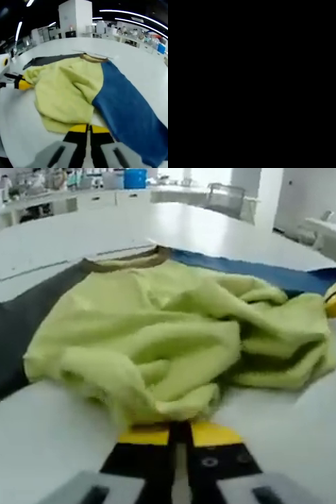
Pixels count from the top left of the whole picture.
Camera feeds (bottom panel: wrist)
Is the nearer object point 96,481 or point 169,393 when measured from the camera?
point 96,481

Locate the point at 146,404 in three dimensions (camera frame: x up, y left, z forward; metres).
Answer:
(-0.035, 0.011, 0.111)

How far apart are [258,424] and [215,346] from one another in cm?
6.1

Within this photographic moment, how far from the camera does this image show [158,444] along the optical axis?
94mm

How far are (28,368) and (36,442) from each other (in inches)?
2.56

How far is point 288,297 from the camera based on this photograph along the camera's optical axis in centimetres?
24.7

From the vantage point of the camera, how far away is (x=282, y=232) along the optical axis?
4299 millimetres

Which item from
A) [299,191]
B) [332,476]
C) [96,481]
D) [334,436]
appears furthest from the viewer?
[299,191]

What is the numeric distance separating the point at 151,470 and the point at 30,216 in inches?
202.10

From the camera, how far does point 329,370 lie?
6.58 inches

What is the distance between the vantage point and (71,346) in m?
0.171

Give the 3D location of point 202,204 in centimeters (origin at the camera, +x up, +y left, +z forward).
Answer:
(179.4, -45.8, 267.0)

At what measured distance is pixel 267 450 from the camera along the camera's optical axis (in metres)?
0.117

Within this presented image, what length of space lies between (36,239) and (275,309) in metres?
0.532

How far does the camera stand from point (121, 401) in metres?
0.110

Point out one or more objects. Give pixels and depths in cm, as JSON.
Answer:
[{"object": "sweater", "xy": [171, 338], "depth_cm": 14.0}]

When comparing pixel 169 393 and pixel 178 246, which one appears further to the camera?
pixel 178 246

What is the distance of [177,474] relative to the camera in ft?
0.337
